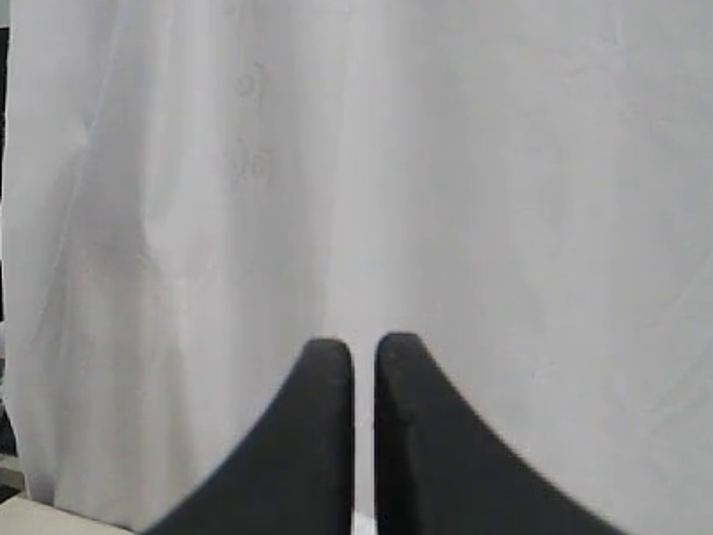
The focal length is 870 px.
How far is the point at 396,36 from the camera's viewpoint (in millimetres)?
687

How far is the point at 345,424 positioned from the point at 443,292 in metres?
0.641

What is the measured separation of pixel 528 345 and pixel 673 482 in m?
0.146

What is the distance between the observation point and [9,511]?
3.257 feet

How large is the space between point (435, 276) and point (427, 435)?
0.643 m

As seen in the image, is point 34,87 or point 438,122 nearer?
point 438,122

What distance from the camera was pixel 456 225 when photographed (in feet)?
2.327

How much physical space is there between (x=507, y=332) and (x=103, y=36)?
46.0 centimetres

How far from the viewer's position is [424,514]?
0.244ft

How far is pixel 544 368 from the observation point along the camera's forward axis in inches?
28.13

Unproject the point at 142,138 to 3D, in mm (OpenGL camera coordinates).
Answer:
(-194, 116, -776)

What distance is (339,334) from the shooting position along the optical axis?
31.08 inches

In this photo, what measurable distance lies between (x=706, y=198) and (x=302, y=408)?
1.930 feet

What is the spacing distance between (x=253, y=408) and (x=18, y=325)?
0.279 m

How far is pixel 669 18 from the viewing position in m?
0.599

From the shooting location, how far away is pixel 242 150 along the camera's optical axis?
760mm

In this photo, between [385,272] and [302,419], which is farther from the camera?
[385,272]

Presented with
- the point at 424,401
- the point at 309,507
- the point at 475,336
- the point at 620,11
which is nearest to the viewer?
the point at 309,507

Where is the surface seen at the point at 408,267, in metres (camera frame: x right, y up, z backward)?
(0.044, 0.000, -0.739)

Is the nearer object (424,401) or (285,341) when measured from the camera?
(424,401)

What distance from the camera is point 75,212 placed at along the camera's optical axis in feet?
2.821

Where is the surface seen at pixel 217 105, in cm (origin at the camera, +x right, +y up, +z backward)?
(-12.3, 14.4, -75.9)

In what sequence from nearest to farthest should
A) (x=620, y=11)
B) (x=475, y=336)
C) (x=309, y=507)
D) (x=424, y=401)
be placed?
(x=309, y=507)
(x=424, y=401)
(x=620, y=11)
(x=475, y=336)
